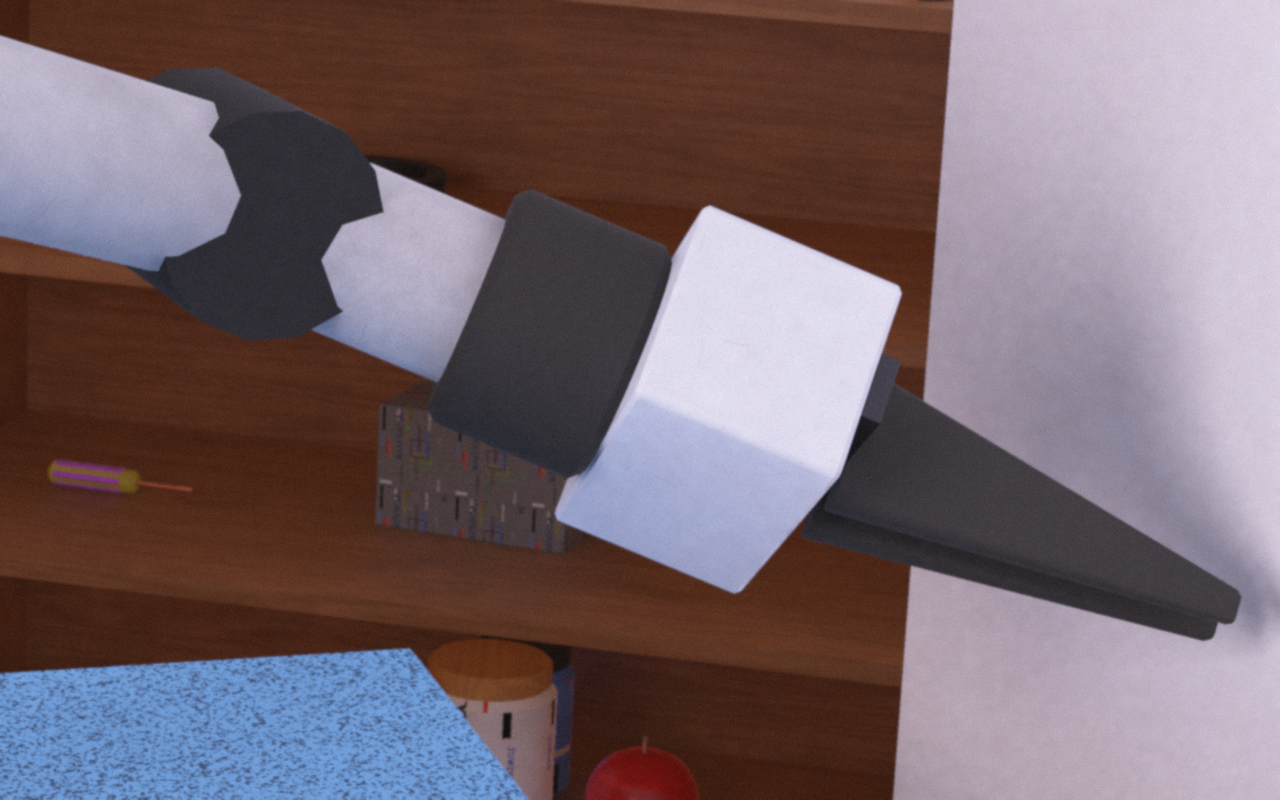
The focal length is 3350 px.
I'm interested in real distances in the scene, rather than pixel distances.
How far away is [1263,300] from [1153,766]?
0.159 m

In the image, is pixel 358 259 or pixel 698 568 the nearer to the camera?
pixel 358 259

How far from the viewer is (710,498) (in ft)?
2.941

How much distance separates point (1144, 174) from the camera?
3.317ft

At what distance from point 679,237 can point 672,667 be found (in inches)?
12.95

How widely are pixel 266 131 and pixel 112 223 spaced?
5.3cm

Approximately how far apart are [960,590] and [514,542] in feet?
3.089

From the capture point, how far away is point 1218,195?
0.968 meters

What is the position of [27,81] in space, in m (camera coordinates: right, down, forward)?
(-0.146, -0.076, 0.799)

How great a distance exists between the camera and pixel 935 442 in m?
0.909

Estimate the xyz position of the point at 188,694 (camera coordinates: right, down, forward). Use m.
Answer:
(-0.144, 0.094, 1.069)

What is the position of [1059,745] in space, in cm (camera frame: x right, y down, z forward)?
(13.6, 11.2, 108.1)

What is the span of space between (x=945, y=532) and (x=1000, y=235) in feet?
0.753

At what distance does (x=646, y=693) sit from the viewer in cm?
226.9

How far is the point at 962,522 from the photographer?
90.3cm

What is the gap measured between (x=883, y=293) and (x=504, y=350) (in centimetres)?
10.1

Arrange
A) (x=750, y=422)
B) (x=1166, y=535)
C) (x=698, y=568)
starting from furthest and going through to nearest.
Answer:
(x=1166, y=535)
(x=698, y=568)
(x=750, y=422)

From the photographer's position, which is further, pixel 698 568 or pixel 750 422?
pixel 698 568

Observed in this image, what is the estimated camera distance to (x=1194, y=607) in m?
0.916

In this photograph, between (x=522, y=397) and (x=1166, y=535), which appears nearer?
(x=522, y=397)

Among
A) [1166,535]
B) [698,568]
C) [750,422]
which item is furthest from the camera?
[1166,535]

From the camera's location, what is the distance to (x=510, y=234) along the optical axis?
2.894 ft

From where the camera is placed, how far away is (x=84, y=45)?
2.244m
